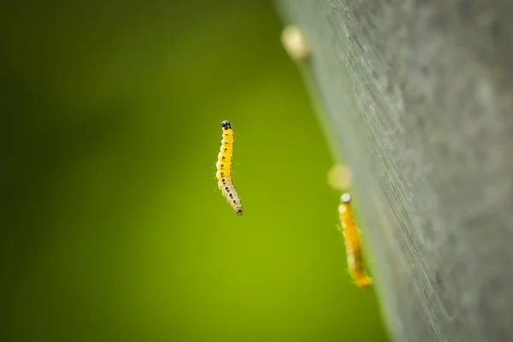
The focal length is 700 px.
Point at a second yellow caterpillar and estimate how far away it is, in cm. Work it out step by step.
Pixel: (352, 244)
Opposite edges: (343, 194), (362, 287)
Size in pixels = √((362 − 343)² + (287 − 194)²) = 95 px
Real size ≈ 1.7 cm
Distance = focal length × real size ÷ size in pixels = 700 × 1.7 ÷ 95 = 12.5 cm
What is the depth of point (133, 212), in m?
0.187
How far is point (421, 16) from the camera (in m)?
0.070
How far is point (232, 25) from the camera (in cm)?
18.5
